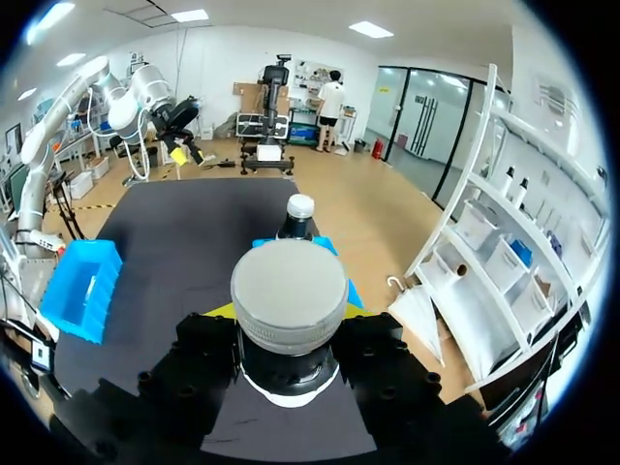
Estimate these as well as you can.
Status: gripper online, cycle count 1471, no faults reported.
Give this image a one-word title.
Workshop
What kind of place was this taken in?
An indoor robotics lab or workshop
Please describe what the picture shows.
A gripper holds a dark container with a pale round lid above a dark table, with a white robot arm, a blue bin, a person and white shelves around the room.
If you stretched a string from the grey cap at (289, 294) straight to point (252, 94), how long would it be? No need to be exact.
13 ft.
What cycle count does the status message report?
The reported cycle count is 1471.
